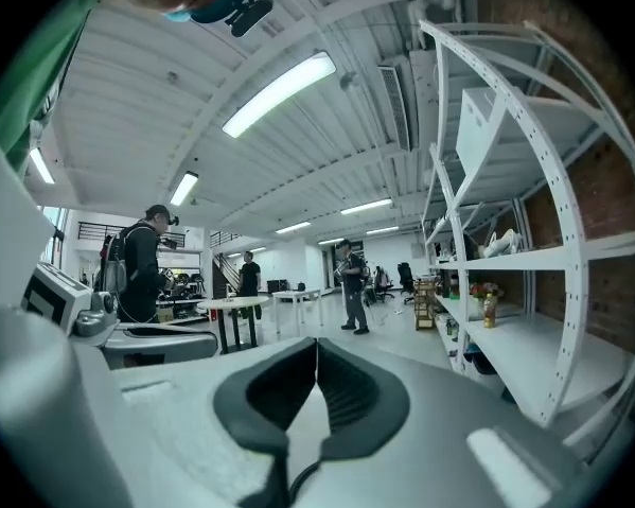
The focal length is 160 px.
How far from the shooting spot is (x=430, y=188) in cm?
148.0

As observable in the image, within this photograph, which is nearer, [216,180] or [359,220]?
[216,180]

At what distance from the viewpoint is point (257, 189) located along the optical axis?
3192mm

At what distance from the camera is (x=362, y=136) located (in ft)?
6.55

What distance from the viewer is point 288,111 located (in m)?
1.53

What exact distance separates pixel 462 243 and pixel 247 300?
7.931 feet

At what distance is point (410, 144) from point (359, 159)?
0.83 metres

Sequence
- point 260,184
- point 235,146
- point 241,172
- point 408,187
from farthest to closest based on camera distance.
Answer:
point 408,187 → point 260,184 → point 241,172 → point 235,146

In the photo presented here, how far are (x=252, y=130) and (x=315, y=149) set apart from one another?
965 mm

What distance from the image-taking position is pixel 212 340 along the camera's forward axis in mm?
131

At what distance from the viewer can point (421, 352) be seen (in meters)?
1.53

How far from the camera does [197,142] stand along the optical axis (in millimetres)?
1636

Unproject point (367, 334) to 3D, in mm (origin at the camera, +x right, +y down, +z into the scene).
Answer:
(841, 1357, 2433)

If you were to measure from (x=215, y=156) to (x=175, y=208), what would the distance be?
7.792 ft

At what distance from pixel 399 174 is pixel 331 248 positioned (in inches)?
127.22

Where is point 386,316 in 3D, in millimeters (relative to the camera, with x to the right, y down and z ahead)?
(1562, 1413, 3283)

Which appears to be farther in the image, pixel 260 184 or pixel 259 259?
pixel 259 259

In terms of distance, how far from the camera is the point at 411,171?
282.7 cm

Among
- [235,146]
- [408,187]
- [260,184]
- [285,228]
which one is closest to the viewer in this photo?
[235,146]

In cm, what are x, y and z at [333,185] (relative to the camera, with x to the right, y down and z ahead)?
(34.7, -151.5, 332.6)

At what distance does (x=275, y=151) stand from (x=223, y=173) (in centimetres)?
109.9

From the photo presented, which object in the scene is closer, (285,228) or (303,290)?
(303,290)

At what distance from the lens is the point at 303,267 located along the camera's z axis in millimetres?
4889
